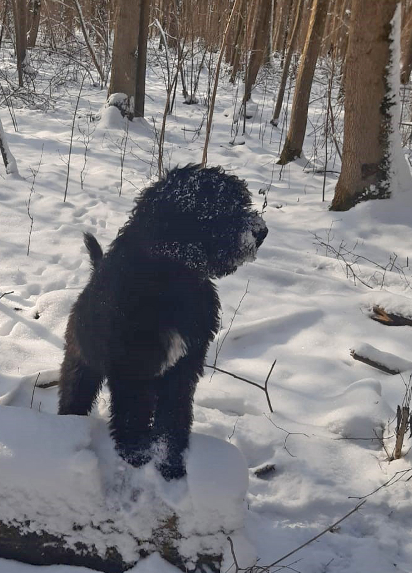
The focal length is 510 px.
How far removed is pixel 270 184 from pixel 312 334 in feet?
12.1

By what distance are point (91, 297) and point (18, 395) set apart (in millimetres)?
1128

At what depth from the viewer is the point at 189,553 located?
1970mm

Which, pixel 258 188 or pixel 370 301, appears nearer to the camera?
pixel 370 301

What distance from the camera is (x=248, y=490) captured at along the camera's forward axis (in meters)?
2.54

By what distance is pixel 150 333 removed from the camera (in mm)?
1971

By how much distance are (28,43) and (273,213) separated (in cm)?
1275

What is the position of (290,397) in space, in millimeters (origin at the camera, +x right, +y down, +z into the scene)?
(538, 708, 3230)

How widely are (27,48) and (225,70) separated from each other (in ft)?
23.0

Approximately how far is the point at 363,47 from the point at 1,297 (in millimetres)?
4518

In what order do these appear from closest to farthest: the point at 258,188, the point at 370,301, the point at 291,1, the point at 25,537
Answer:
the point at 25,537
the point at 370,301
the point at 258,188
the point at 291,1

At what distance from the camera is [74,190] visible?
6.36 m

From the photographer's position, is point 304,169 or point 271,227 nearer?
point 271,227

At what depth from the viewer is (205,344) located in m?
2.15

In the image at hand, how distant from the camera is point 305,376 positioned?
11.3ft

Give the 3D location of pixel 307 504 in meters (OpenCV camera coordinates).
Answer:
(0.49, 1.05, 2.44)

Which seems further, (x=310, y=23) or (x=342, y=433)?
(x=310, y=23)

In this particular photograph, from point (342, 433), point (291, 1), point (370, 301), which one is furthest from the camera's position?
point (291, 1)

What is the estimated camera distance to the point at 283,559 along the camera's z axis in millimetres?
2045

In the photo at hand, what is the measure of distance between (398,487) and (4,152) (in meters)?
5.80

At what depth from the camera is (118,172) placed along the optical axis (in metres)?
7.16

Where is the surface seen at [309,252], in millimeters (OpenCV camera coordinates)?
(1088, -361, 5348)

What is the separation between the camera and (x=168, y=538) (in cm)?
196
